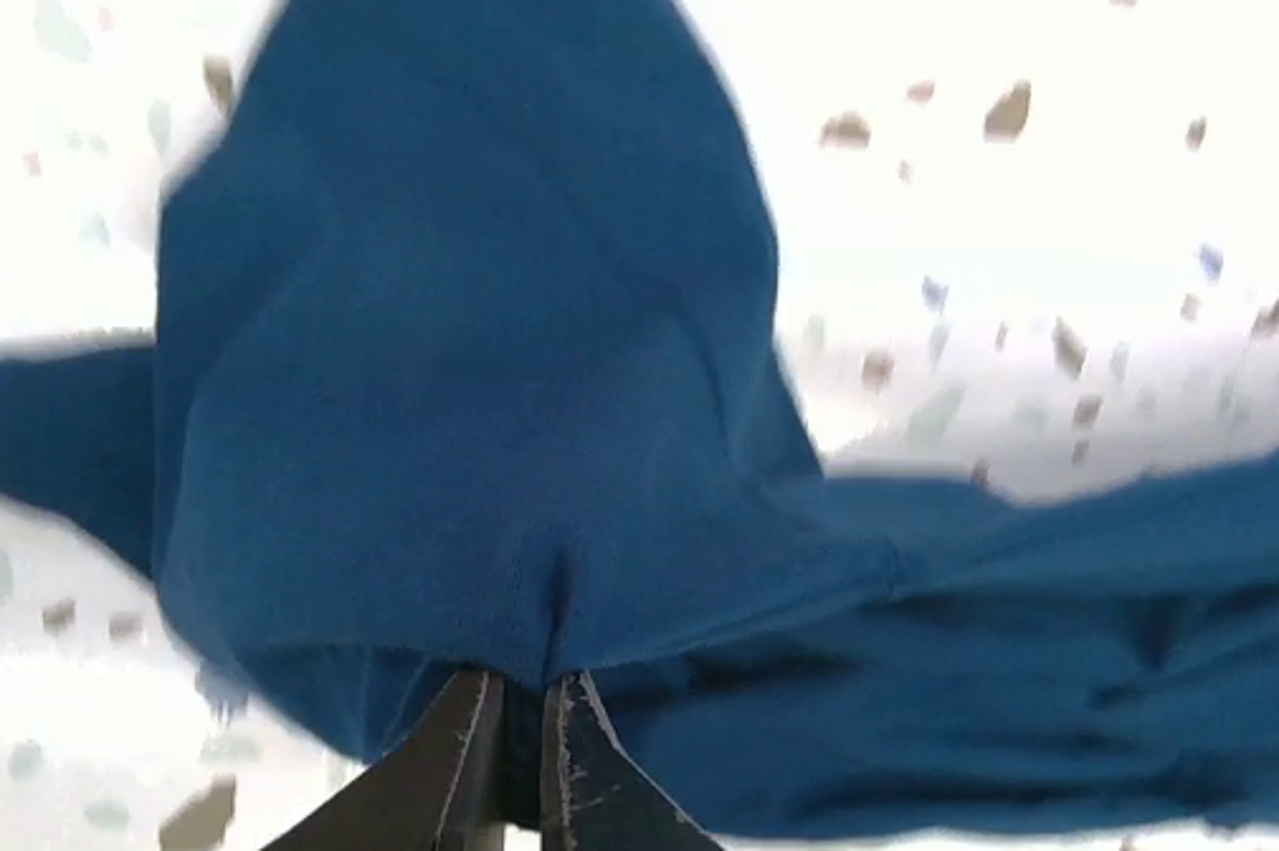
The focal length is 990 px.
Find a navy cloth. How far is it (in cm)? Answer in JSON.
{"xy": [472, 368], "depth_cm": 25.0}
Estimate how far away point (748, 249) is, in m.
0.29
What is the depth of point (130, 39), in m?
0.25
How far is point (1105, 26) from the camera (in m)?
0.32
